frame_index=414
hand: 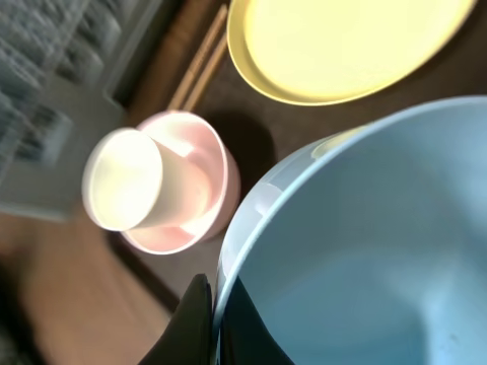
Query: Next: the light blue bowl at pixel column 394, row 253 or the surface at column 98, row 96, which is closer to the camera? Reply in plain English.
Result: That would be the light blue bowl at pixel column 394, row 253.
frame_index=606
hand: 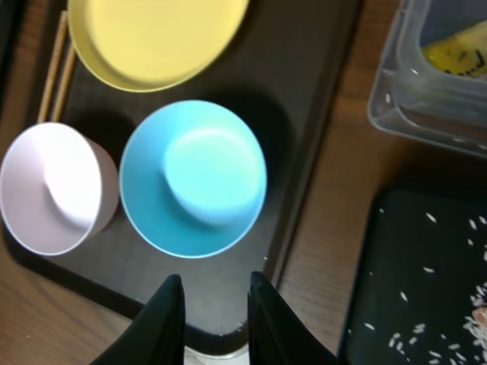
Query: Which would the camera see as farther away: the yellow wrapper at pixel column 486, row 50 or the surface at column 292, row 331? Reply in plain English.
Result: The yellow wrapper at pixel column 486, row 50 is further away.
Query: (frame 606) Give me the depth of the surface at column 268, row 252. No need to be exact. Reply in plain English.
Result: Maybe 28 cm.
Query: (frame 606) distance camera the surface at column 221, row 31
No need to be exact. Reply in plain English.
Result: Roughly 29 cm from the viewpoint.
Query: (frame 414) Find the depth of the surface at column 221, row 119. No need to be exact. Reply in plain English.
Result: The camera is 31 cm from the surface at column 221, row 119.
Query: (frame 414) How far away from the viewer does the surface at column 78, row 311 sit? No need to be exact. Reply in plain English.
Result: Maybe 35 cm.
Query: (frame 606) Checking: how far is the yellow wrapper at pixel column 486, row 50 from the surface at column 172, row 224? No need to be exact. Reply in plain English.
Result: Estimated: 26 cm.
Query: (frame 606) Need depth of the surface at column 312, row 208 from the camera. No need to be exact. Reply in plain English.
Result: Depth: 27 cm.
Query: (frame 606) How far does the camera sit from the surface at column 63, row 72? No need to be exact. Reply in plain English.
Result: Depth: 33 cm.
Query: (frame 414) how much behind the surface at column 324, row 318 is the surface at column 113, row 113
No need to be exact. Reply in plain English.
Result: Close to 22 cm.
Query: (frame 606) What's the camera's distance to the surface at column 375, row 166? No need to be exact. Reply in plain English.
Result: About 26 cm from the camera.
